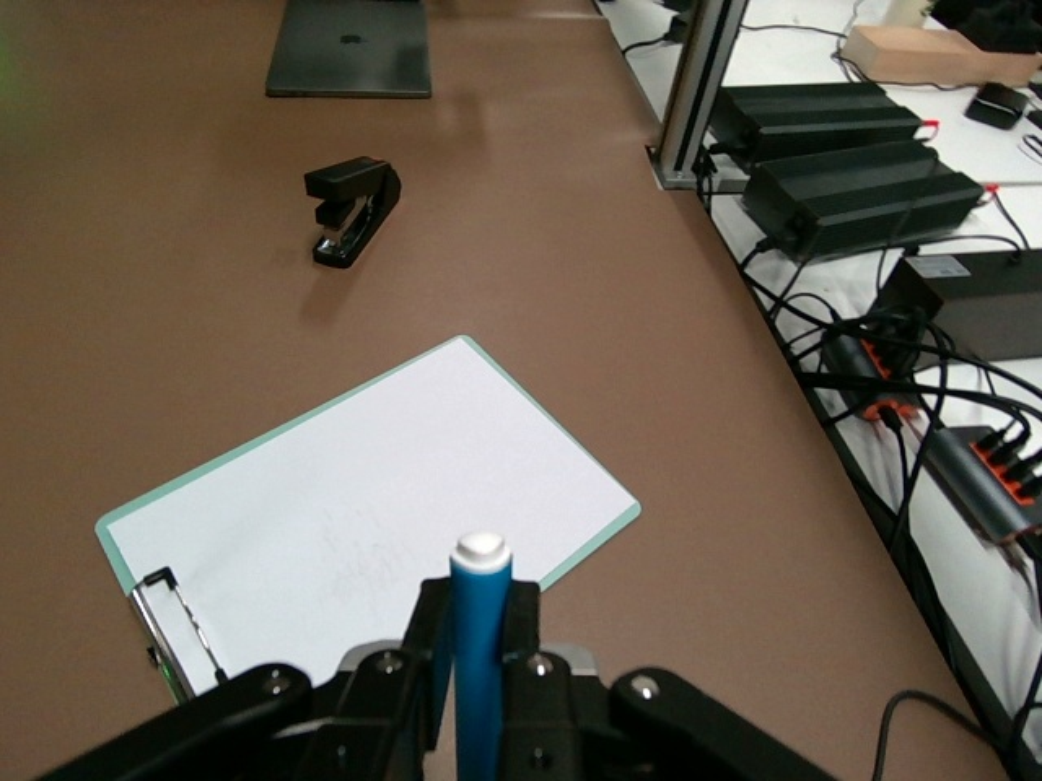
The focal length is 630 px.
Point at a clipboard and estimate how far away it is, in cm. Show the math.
Location: (290, 549)
Edge pixels: (151, 639), (564, 430)
Size in the image = sqrt((564 - 151)^2 + (639 - 430)^2) = 463 px
Physical size: about 30.7 cm
Depth = focal length * physical size / size in the image = 630 * 30.7 / 463 = 41.8 cm
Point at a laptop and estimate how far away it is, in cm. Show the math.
Location: (337, 47)
Edge pixels: (274, 48), (427, 48)
Size in the image = 427 - 274 = 153 px
Physical size: about 21.3 cm
Depth = focal length * physical size / size in the image = 630 * 21.3 / 153 = 87.7 cm
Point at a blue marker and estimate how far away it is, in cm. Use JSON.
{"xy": [479, 562], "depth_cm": 14.7}
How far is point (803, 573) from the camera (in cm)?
44.3
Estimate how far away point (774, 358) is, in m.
0.580
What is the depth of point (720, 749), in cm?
9.5
